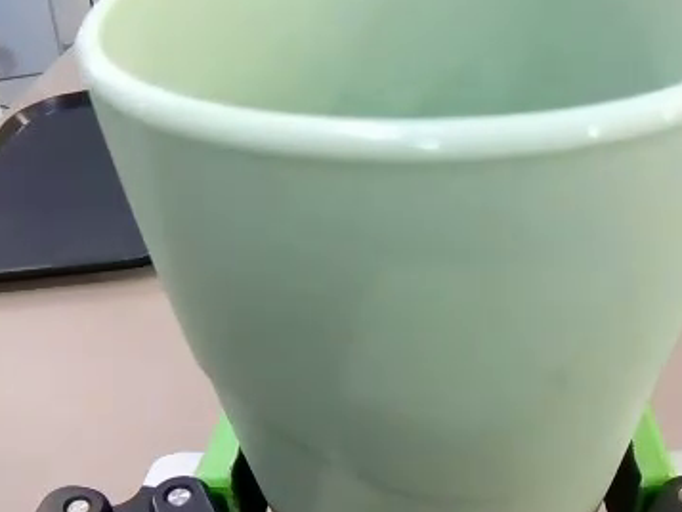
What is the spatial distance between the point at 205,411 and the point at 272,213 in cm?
28.6

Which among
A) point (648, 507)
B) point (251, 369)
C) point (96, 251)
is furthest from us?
point (96, 251)

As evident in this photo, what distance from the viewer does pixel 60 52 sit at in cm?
385.9

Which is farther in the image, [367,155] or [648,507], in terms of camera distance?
[648,507]

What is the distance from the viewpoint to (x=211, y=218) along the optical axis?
0.057 metres

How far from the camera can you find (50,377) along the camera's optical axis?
35.0 centimetres

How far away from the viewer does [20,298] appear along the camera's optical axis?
1.354ft

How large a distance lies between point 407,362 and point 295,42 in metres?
0.061

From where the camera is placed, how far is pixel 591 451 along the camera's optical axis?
0.078 meters

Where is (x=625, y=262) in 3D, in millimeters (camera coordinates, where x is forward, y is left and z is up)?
(55, -24, -1)

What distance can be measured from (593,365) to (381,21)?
0.219 feet

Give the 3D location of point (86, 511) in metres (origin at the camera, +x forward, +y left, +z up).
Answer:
(0.096, 0.039, -0.039)

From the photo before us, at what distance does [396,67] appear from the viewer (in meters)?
0.110

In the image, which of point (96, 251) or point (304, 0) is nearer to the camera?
point (304, 0)

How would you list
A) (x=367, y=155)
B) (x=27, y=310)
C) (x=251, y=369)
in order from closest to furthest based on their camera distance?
(x=367, y=155)
(x=251, y=369)
(x=27, y=310)

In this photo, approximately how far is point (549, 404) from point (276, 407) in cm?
2.9

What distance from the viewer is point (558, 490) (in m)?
0.081

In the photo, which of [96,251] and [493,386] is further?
[96,251]

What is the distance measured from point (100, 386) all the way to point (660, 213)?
33.4 centimetres

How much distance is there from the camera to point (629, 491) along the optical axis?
0.103m

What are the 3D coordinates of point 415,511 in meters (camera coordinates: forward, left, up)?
(0.081, -0.009, -0.031)

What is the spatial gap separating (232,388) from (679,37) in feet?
0.235

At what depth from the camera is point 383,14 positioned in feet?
0.347
